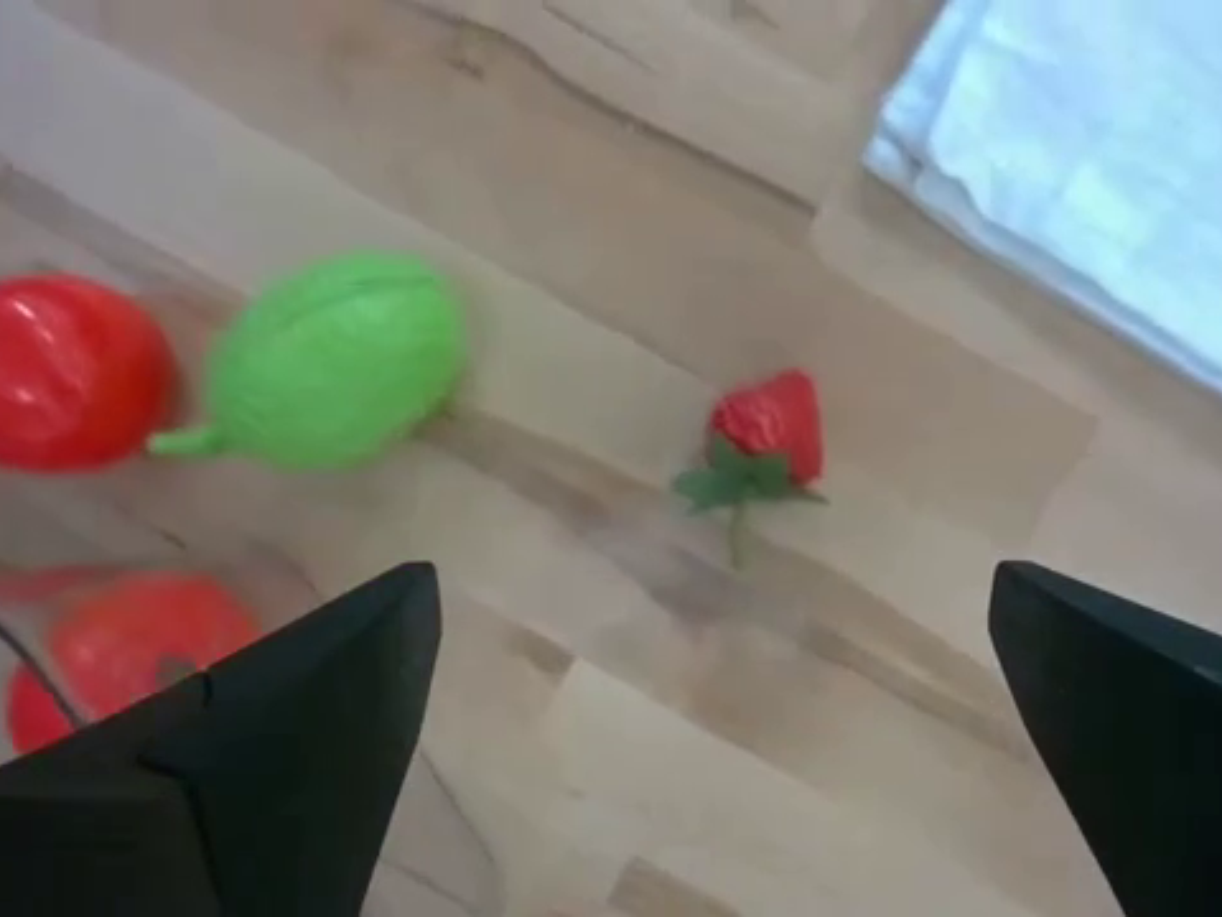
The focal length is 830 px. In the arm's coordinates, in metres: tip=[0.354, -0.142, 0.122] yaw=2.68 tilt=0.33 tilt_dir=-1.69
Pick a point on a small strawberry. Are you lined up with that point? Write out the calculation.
Small strawberry: at (762, 454)
Going straight down, the gripper lands at: (749, 504)
Offset right in the picture ≈ 0.004 m
Offset up in the picture ≈ 0.015 m
Picture right, in the arm's axes = (cos(yaw), sin(yaw)) = (cos(2.68), sin(2.68)) = (-0.895, 0.445)
Picture up, in the arm's axes = (-sin(yaw), cos(yaw)) = (-0.445, -0.895)
Move = offset right · picture right + offset up · picture up = 0.004 · (-0.895, 0.445) + 0.015 · (-0.445, -0.895) = (-0.010, -0.012) m
Target = tip + move = (0.354, -0.142) + (-0.010, -0.012) = (0.344, -0.154) m
Length of the move = √((-0.010)² + (-0.012)²) = 0.016 m
Lined up (within 0.02 m)? 0.016 < 0.02, so yes
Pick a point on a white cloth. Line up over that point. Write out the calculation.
White cloth: at (1205, 156)
Going straight down, the gripper lands at: (749, 504)
Offset right in the picture ≈ 0.118 m
Offset up in the picture ≈ 0.092 m
Picture right, in the arm's axes = (cos(yaw), sin(yaw)) = (cos(2.68), sin(2.68)) = (-0.895, 0.445)
Picture up, in the arm's axes = (-sin(yaw), cos(yaw)) = (-0.445, -0.895)
Move = offset right · picture right + offset up · picture up = 0.118 · (-0.895, 0.445) + 0.092 · (-0.445, -0.895) = (-0.147, -0.030) m
Target = tip + move = (0.354, -0.142) + (-0.147, -0.030) = (0.207, -0.172) m
Length of the move = √((-0.147)² + (-0.030)²) = 0.150 m
Lined up before the move (within 0.02 m)? 0.150 ≥ 0.02, so no
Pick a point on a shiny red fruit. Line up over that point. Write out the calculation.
Shiny red fruit: at (49, 385)
Going straight down, the gripper lands at: (749, 504)
Offset right in the picture ≈ -0.176 m
Offset up in the picture ≈ 0.032 m
Picture right, in the arm's axes = (cos(yaw), sin(yaw)) = (cos(2.68), sin(2.68)) = (-0.895, 0.445)
Picture up, in the arm's axes = (-sin(yaw), cos(yaw)) = (-0.445, -0.895)
Move = offset right · picture right + offset up · picture up = -0.176 · (-0.895, 0.445) + 0.032 · (-0.445, -0.895) = (0.143, -0.107) m
Target = tip + move = (0.354, -0.142) + (0.143, -0.107) = (0.497, -0.249) m
Length of the move = √(0.143² + (-0.107)²) = 0.179 m
Lined up before the move (within 0.02 m)? 0.179 ≥ 0.02, so no
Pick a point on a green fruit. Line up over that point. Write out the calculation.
Green fruit: at (339, 357)
Going straight down, the gripper lands at: (749, 504)
Offset right in the picture ≈ -0.097 m
Offset up in the picture ≈ 0.038 m
Picture right, in the arm's axes = (cos(yaw), sin(yaw)) = (cos(2.68), sin(2.68)) = (-0.895, 0.445)
Picture up, in the arm's axes = (-sin(yaw), cos(yaw)) = (-0.445, -0.895)
Move = offset right · picture right + offset up · picture up = -0.097 · (-0.895, 0.445) + 0.038 · (-0.445, -0.895) = (0.070, -0.077) m
Target = tip + move = (0.354, -0.142) + (0.070, -0.077) = (0.424, -0.219) m
Length of the move = √(0.070² + (-0.077)²) = 0.104 m
Lined up before the move (within 0.02 m)? 0.104 ≥ 0.02, so no
